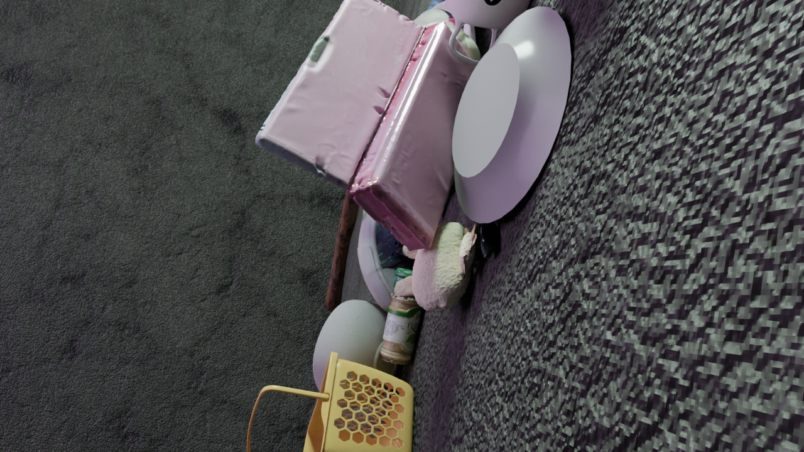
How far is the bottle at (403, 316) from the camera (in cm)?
68.2
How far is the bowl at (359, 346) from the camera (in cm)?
72.3
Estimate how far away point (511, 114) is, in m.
0.448
